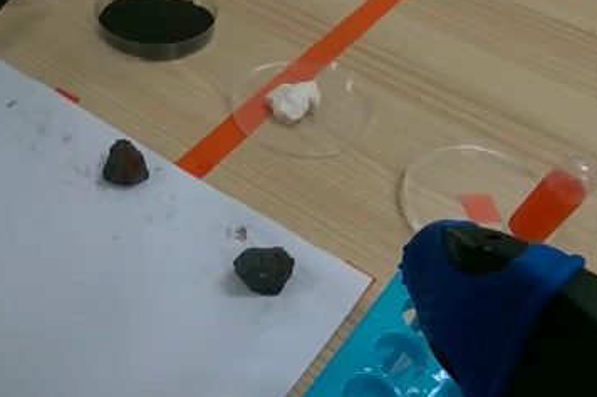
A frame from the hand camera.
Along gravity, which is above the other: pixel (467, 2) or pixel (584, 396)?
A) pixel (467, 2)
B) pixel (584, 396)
B)
